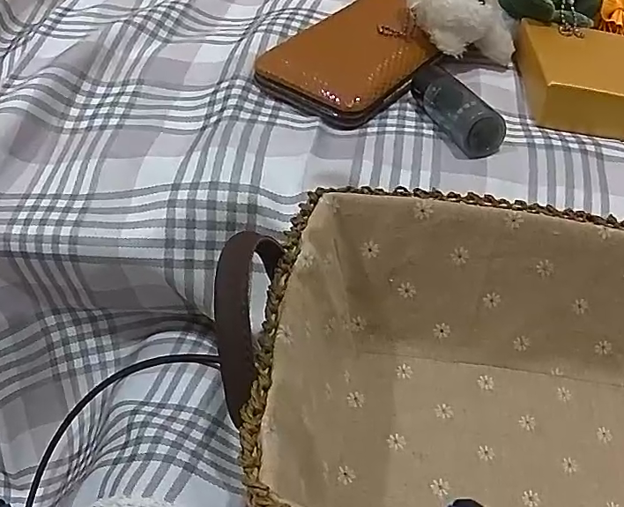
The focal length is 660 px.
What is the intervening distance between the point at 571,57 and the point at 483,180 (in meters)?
0.118

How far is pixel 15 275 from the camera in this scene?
351mm

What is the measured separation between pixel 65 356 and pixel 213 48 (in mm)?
226

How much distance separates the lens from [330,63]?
389 millimetres

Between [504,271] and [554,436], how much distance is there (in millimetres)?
90

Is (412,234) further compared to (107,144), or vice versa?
(107,144)

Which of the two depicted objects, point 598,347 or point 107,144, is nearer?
point 598,347

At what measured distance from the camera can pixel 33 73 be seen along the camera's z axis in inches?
15.65

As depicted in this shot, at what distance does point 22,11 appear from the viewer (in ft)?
1.485

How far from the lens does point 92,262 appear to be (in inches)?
13.33

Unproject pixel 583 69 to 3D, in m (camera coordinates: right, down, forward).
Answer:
(0.167, -0.116, 0.370)

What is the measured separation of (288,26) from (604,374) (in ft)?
0.980

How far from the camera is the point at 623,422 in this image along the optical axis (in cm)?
32.9

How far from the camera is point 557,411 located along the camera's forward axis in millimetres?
332

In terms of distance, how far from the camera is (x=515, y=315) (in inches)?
13.36

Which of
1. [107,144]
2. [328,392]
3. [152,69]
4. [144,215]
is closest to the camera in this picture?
[328,392]

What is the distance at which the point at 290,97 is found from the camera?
0.384 m

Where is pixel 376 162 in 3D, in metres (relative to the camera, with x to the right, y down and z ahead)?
(0.034, -0.048, 0.346)

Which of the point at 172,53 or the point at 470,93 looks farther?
the point at 172,53

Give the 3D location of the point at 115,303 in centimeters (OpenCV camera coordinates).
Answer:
(-11.0, 2.7, 35.6)

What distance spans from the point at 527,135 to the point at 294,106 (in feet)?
0.450

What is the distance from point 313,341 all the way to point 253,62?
0.664 feet

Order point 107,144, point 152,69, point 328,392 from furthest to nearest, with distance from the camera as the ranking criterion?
point 152,69 → point 107,144 → point 328,392
